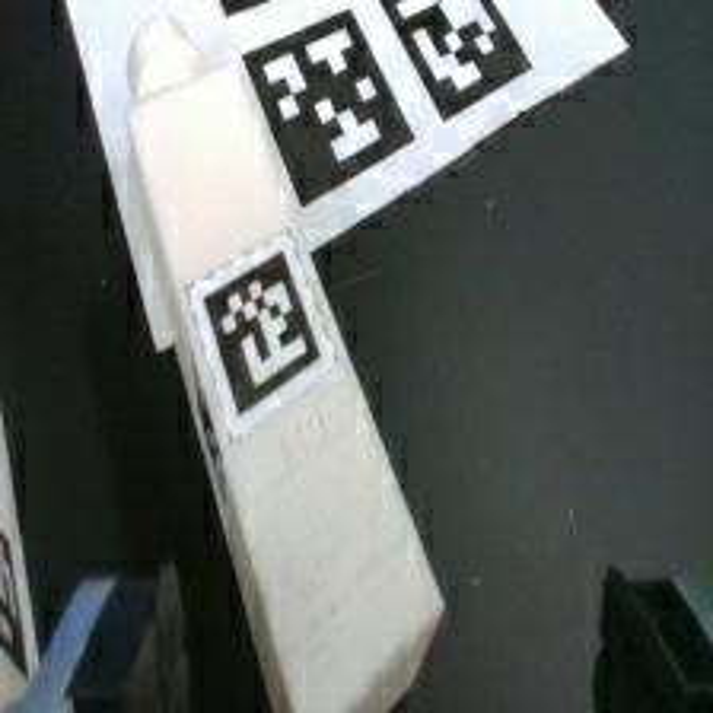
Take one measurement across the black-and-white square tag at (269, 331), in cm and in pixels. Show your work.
Actual span: about 2.4 cm
Edges: (208, 353), (316, 315)
Apparent span = sqrt((316 - 208)^2 + (353 - 315)^2) = 114 px
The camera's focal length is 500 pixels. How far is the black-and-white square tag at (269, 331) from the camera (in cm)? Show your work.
Distance = focal length * actual span / apparent span = 500 * 2.4 / 114 = 10.5 cm
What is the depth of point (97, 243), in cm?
15.3
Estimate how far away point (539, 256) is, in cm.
17.5
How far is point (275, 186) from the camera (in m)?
0.129
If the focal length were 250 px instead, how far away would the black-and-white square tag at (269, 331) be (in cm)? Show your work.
Distance = focal length * actual span / apparent span = 250 * 2.4 / 114 = 5.3 cm
